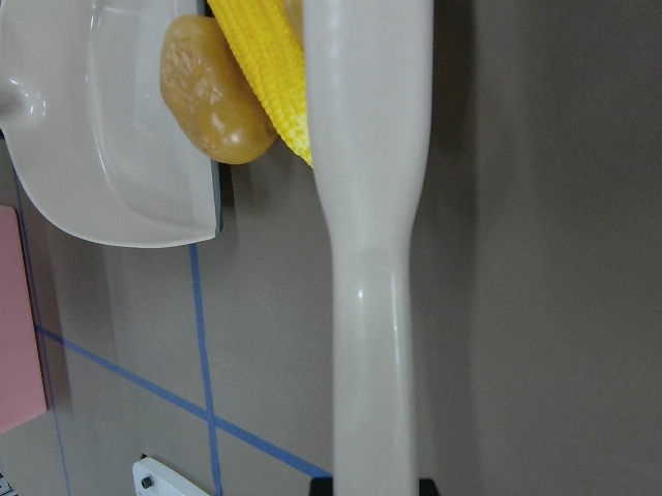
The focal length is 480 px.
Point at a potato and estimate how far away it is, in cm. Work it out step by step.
Pixel: (211, 92)
Opposite edges: (170, 25), (244, 162)
Size in pixels = sqrt((244 - 170)^2 + (162 - 25)^2) = 156 px
Real size ≈ 8.4 cm
Distance = focal length * real size / size in pixels = 480 * 8.4 / 156 = 25.8 cm
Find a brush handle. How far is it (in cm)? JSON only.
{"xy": [366, 207], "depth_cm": 14.1}
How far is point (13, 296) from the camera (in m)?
0.645
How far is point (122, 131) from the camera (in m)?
0.395
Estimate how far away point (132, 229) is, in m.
0.363
